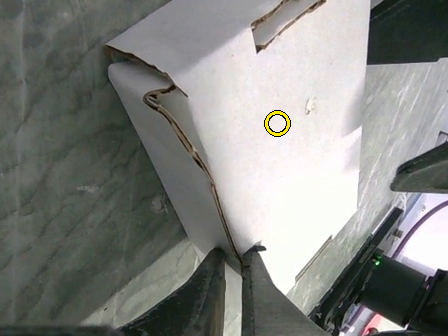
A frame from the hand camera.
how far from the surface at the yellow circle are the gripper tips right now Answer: roughly 55 mm
